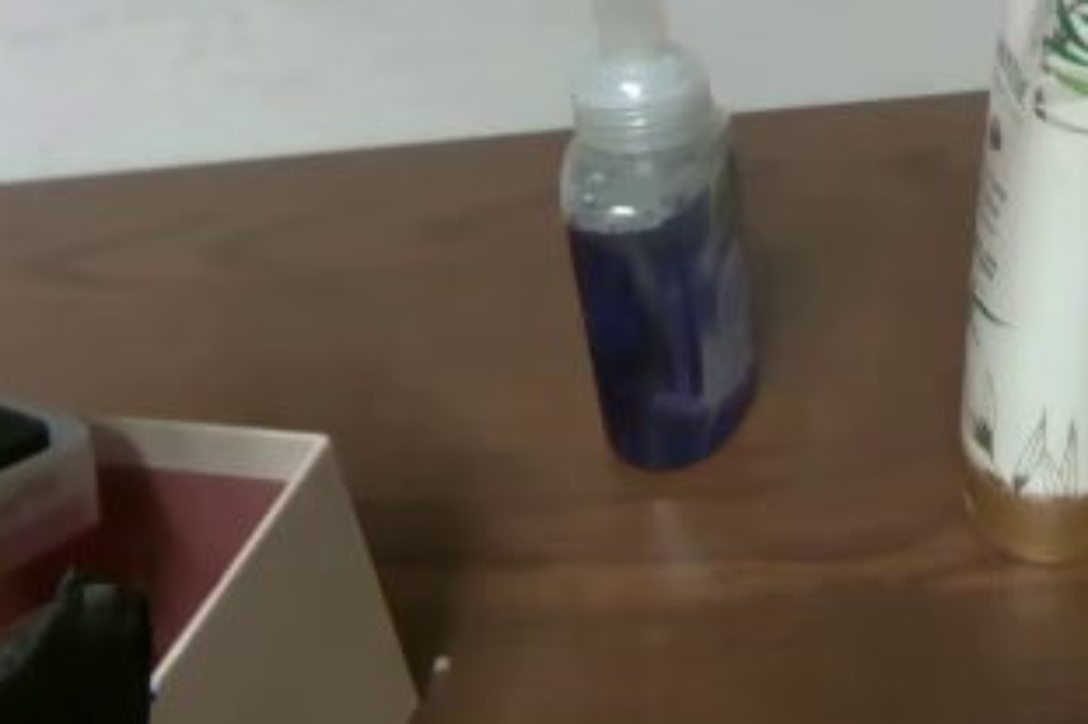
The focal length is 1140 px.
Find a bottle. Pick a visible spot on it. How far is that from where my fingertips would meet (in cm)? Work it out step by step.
Where the fingertips would meet: pixel (697, 688), depth ≈ 9.5 cm
Bottle: pixel (652, 194), depth ≈ 32.6 cm
Forward = object depth − fingertip depth = 32.6 − 9.5 = 23.1 cm
Right of the fingertips ≈ -1.3 cm
Down from the fingertips ≈ -5.7 cm
Total distance = √(forward² + right² + down²) = √(23.1² + (-1.3)² + (-5.7)²) = 23.8 cm
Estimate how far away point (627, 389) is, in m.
0.36
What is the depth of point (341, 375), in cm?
43.8
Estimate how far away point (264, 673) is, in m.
0.23
